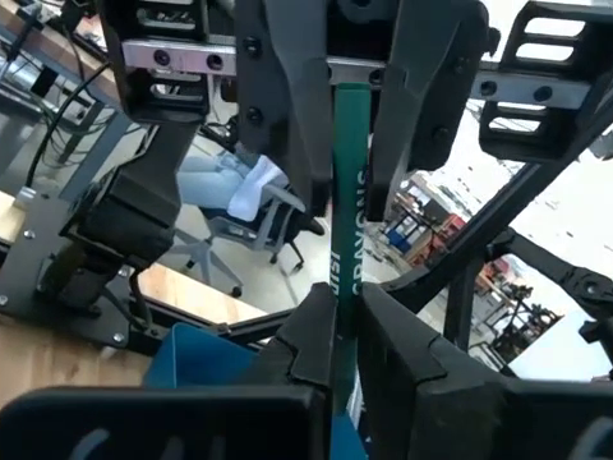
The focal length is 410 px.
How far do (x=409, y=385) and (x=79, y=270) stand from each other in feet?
1.313

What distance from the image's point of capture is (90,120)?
2.437m

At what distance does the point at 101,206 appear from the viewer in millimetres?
363

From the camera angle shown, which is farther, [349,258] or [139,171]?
[139,171]

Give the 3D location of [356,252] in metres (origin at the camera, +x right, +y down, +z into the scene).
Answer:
(0.013, 0.006, 0.104)

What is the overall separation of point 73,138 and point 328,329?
2.686 metres

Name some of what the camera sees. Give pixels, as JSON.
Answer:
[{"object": "green crayon", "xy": [349, 192]}]

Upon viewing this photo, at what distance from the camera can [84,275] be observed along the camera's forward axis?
0.393 m

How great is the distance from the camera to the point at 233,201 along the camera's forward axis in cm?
204.0

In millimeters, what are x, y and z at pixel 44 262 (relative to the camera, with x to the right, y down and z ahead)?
(-265, 33, 417)

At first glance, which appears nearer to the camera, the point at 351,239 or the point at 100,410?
the point at 100,410

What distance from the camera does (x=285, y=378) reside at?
2.37 inches

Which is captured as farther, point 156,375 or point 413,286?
point 413,286

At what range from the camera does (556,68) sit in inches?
6.70

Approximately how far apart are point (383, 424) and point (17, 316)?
40.3 cm

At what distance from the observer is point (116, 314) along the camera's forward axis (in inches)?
17.11

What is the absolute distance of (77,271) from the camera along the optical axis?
38.9 centimetres
